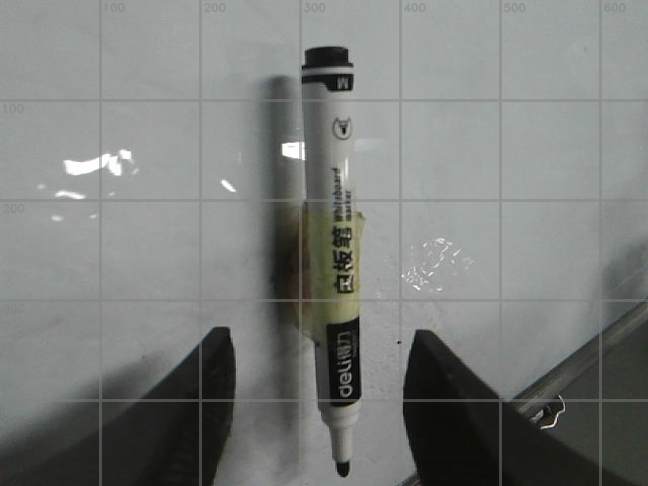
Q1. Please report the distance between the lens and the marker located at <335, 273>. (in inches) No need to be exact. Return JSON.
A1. {"answer_in": 6}

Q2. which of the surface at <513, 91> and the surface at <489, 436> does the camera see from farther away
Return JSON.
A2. {"answer": "surface at <513, 91>"}

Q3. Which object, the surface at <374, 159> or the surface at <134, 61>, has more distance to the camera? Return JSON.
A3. {"answer": "surface at <374, 159>"}

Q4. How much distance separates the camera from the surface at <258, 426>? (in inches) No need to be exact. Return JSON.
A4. {"answer_in": 6}

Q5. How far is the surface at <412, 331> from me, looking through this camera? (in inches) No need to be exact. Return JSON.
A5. {"answer_in": 8}

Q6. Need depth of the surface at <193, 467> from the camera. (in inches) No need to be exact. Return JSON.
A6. {"answer_in": 3}

